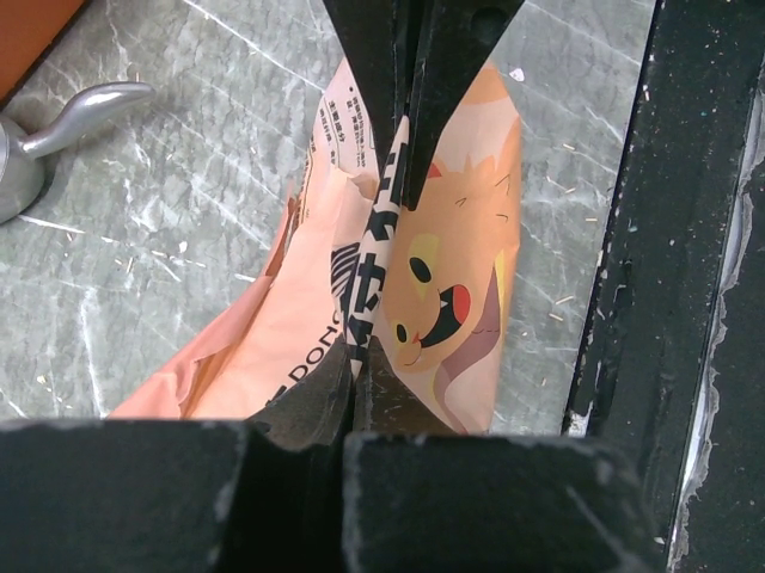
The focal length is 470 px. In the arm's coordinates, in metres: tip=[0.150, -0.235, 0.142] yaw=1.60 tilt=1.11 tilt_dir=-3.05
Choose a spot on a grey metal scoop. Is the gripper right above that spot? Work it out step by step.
Grey metal scoop: pixel (97, 104)
Going straight down, the gripper lands at: (362, 345)
Error right in the image ≈ -0.181 m
Error up in the image ≈ 0.155 m
Image right, in the arm's axes = (cos(yaw), sin(yaw)) = (cos(1.60), sin(1.60)) = (-0.029, 1.000)
Image up, in the arm's axes = (-sin(yaw), cos(yaw)) = (-1.000, -0.029)
Move = error right * image right + error up * image up = -0.181 * (-0.029, 1.000) + 0.155 * (-1.000, -0.029) = (-0.150, -0.185) m
New position = tip + move = (0.150, -0.235) + (-0.150, -0.185) = (0.000, -0.420) m
Distance to move = sqrt((-0.150)^2 + (-0.185)^2) = 0.238 m
Lined up (within 0.02 m)? 0.238 >= 0.02, so no
